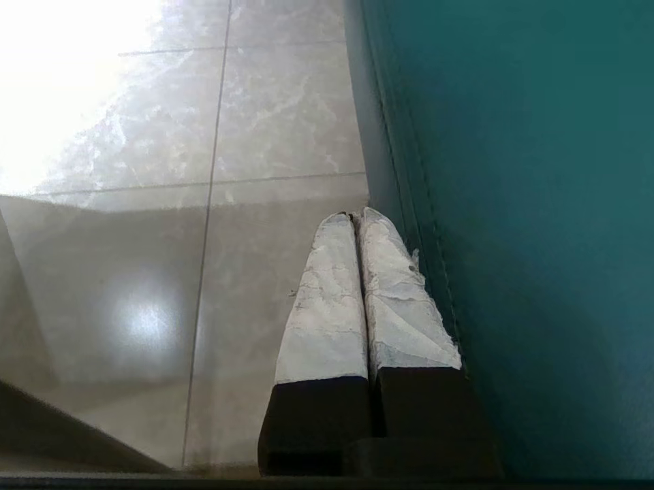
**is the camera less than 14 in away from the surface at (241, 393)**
No.

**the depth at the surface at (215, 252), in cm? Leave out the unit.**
90.5

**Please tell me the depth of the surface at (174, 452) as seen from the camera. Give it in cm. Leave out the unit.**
67.5

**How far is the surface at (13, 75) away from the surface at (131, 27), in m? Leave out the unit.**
0.401

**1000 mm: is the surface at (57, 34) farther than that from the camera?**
Yes.

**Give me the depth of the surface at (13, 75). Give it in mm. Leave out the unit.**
1305

